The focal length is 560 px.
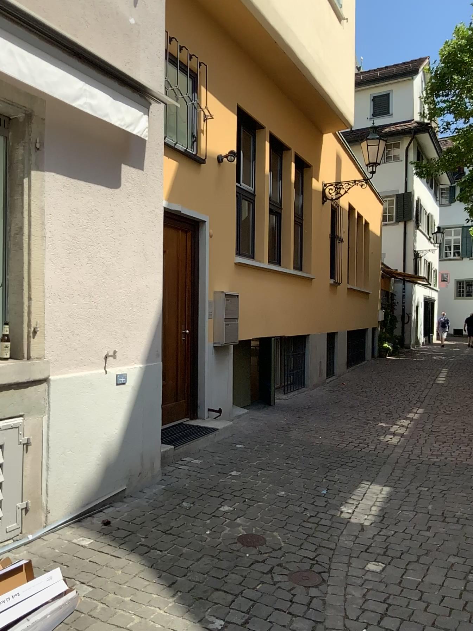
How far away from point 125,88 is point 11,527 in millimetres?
3040

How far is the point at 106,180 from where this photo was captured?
408cm

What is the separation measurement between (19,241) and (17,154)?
1.78ft

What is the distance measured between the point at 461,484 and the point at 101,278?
3.43 metres

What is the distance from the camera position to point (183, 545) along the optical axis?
137 inches

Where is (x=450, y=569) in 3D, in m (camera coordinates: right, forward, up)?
(1.25, 3.28, -1.48)

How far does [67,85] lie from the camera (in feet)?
11.3

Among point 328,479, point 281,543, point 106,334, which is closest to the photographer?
point 281,543

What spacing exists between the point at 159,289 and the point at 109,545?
6.82ft

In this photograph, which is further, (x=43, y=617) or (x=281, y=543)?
(x=281, y=543)

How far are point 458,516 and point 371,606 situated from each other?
1.50 m

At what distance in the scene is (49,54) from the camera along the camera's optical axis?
10.9 ft

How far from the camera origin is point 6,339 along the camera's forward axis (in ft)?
11.8

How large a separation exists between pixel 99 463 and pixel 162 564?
1.07m

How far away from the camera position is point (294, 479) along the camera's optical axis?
488 cm

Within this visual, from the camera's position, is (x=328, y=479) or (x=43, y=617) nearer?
(x=43, y=617)

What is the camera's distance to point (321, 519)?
4.05m

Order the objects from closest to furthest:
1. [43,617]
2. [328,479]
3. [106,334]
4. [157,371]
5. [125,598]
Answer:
[43,617], [125,598], [106,334], [157,371], [328,479]

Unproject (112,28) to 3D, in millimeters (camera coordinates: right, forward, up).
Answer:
(-900, 4105, 2084)

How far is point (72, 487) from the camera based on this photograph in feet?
12.5

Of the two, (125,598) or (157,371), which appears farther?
(157,371)

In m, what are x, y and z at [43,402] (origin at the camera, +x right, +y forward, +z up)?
(-1.22, 3.56, -0.55)

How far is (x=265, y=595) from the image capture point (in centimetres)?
296
